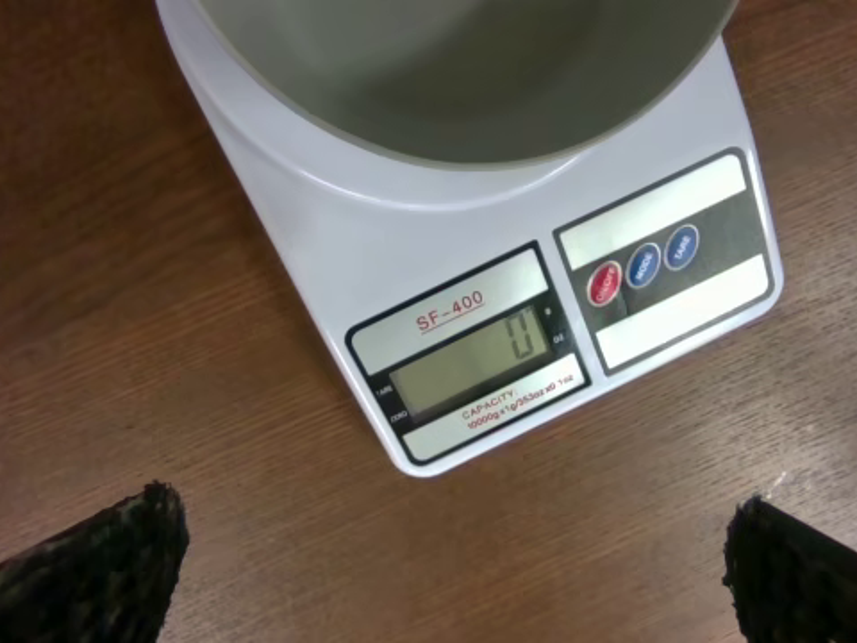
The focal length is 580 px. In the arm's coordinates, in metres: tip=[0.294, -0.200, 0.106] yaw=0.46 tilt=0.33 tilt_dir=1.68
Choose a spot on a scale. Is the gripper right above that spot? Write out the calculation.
Scale: at (507, 284)
Going straight down, the gripper lands at: (429, 380)
Error right in the image ~ 0.024 m
Error up in the image ~ 0.031 m
Image right, in the arm's axes = (cos(yaw), sin(yaw)) = (cos(0.46), sin(0.46)) = (0.896, 0.444)
Image up, in the arm's axes = (-sin(yaw), cos(yaw)) = (-0.444, 0.896)
Move = error right * image right + error up * image up = 0.024 * (0.896, 0.444) + 0.031 * (-0.444, 0.896) = (0.008, 0.038) m
Target = tip + move = (0.294, -0.200) + (0.008, 0.038) = (0.302, -0.162) m
Distance to move = sqrt(0.008**2 + 0.038**2) = 0.039 m
Lined up (within 0.02 m)? 0.039 >= 0.02, so no
